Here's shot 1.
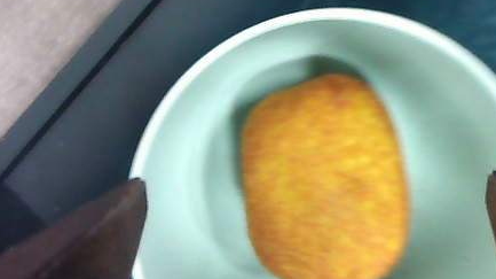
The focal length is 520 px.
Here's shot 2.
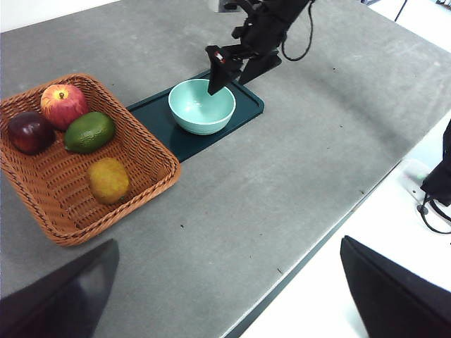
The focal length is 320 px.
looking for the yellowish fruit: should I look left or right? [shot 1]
right
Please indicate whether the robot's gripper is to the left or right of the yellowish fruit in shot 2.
right
